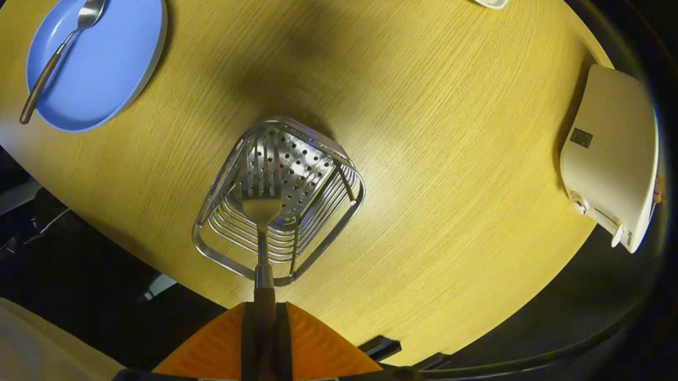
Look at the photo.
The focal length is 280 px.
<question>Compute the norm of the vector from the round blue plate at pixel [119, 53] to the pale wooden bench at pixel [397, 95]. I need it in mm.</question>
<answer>They're about 261 millimetres apart.</answer>
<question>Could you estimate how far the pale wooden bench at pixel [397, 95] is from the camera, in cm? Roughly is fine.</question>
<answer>22 centimetres, roughly.</answer>
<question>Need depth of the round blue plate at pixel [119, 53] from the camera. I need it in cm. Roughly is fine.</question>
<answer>The camera is 17 centimetres from the round blue plate at pixel [119, 53].</answer>
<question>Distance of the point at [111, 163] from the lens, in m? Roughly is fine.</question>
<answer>The point at [111, 163] sits about 0.21 metres away.</answer>
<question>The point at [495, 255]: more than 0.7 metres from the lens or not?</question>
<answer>no</answer>
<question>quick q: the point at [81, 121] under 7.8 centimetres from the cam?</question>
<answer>no</answer>
